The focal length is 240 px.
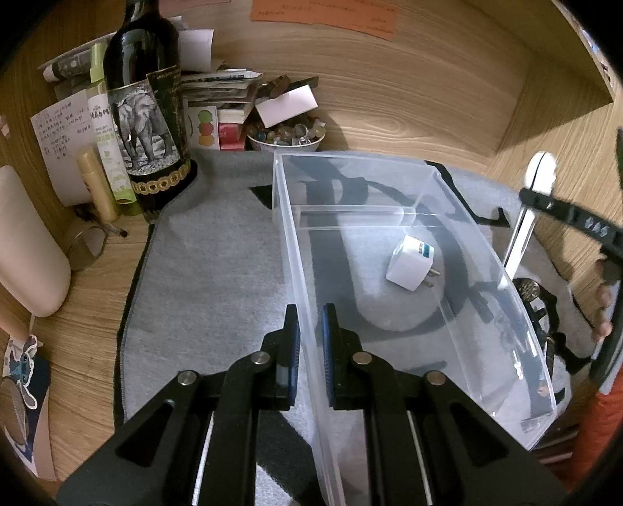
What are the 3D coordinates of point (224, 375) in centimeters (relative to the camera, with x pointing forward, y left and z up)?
(7.0, 3.0, -4.2)

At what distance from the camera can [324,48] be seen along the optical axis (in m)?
0.250

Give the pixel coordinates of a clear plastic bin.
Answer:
(389, 167)

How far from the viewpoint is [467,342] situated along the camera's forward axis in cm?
16.9

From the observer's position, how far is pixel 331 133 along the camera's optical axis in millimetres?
362

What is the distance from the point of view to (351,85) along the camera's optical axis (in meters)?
0.300

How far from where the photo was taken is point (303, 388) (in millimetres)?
143

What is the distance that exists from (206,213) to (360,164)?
0.511 feet

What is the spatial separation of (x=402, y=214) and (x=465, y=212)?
0.085 m

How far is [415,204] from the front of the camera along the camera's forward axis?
243 mm

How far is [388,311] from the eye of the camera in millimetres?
190

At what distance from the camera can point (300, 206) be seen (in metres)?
0.225

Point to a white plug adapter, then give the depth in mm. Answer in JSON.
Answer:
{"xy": [410, 262], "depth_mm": 189}

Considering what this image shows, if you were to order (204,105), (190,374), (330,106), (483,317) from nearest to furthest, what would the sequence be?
(190,374), (483,317), (204,105), (330,106)

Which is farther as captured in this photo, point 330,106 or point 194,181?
point 330,106

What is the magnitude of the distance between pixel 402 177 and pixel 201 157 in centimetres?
22.0

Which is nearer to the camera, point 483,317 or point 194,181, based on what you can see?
point 483,317

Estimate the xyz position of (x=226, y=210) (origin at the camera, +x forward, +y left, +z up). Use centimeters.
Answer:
(23.1, 8.6, 4.3)

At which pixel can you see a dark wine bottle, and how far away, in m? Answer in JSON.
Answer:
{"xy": [145, 116], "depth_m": 0.132}

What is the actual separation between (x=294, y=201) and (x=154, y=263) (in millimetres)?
144
